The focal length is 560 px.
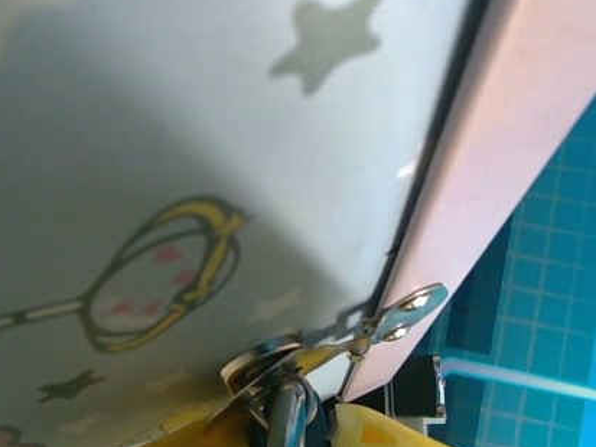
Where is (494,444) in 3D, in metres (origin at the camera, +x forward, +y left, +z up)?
(0.640, -0.225, -0.254)

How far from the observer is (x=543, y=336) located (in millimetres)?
651

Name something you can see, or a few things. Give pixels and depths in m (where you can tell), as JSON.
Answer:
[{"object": "padlock", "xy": [286, 426], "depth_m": 0.061}, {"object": "latch", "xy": [407, 310]}]

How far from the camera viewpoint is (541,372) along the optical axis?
646 mm

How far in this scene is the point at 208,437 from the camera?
0.078m

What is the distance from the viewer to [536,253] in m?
0.664

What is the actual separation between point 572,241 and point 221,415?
66.9cm

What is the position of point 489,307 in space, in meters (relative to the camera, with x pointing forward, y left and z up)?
(0.661, -0.225, -0.099)

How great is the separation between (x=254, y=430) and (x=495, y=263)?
63.5 cm

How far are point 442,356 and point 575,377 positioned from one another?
15.0 cm

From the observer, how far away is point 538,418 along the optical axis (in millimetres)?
639

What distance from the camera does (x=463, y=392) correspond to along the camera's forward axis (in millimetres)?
651

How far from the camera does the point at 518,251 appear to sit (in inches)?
26.23

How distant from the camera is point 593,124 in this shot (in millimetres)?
677

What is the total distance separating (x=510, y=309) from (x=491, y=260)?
0.199 ft
